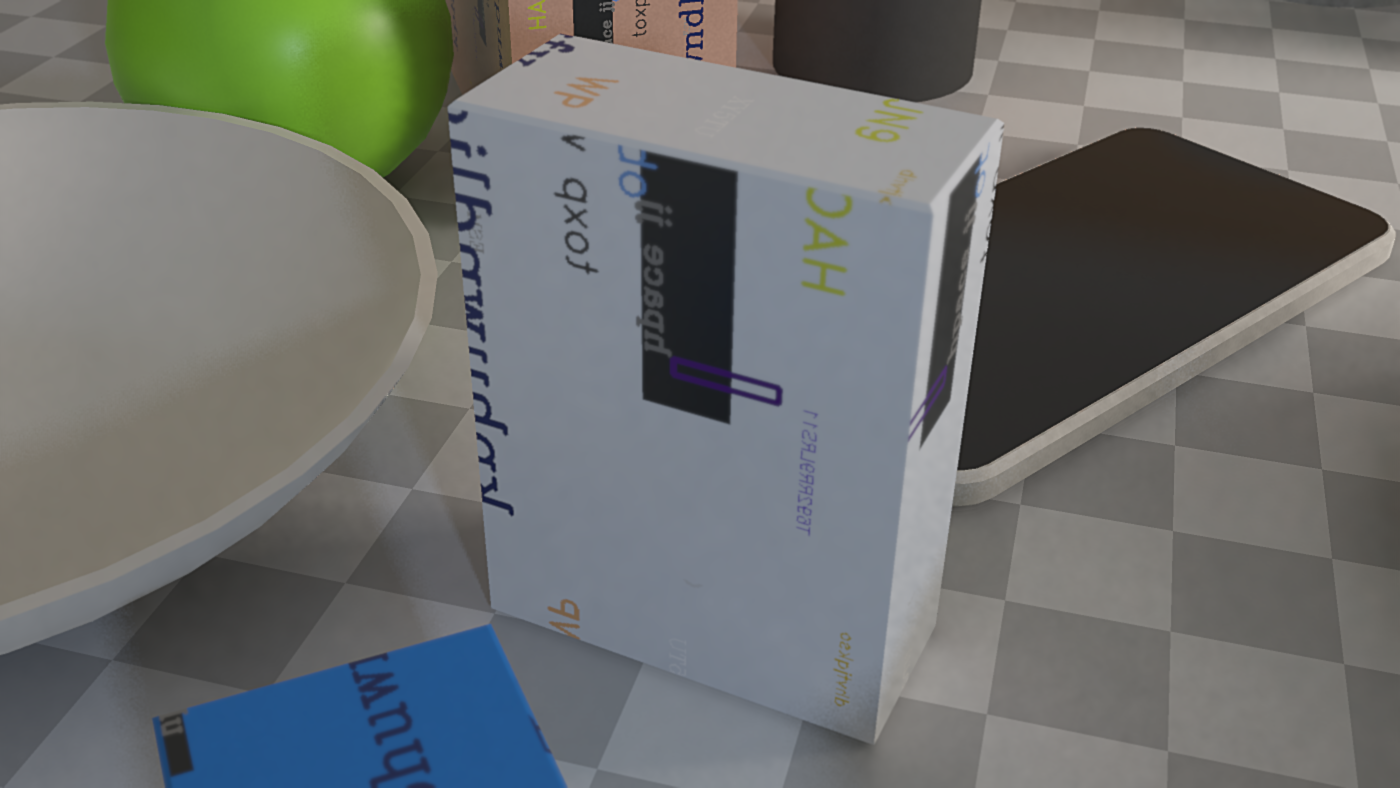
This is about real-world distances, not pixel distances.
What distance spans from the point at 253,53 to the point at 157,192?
0.037 m

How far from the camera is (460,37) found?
1.343ft

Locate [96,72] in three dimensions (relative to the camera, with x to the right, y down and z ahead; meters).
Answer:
(-0.176, -0.094, 0.436)

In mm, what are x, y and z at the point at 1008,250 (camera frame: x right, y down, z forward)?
(69, -32, 337)

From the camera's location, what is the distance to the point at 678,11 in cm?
34.2

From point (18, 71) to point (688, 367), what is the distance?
31.8 centimetres

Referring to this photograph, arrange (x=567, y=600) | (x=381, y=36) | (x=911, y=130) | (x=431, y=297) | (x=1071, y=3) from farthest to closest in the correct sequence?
1. (x=1071, y=3)
2. (x=381, y=36)
3. (x=431, y=297)
4. (x=567, y=600)
5. (x=911, y=130)

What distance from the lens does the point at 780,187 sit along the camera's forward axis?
182 mm

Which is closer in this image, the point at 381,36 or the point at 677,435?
the point at 677,435

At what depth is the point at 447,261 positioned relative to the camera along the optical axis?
346 millimetres

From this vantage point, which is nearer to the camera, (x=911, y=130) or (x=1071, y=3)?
(x=911, y=130)

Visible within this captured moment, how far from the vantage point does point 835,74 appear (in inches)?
16.65

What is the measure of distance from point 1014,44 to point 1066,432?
218 millimetres

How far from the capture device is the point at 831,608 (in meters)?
0.214

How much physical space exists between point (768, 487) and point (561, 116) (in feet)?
0.189

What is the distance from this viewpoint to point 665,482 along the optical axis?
216 mm

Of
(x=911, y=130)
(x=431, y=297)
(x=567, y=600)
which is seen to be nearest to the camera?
(x=911, y=130)

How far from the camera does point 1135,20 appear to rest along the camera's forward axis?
0.483 meters

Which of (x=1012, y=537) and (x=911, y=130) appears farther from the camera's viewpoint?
(x=1012, y=537)

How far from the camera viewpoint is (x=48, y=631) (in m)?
0.208

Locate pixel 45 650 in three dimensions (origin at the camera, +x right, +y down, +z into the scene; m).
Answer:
(-0.105, 0.041, 0.240)

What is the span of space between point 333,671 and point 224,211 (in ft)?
0.546
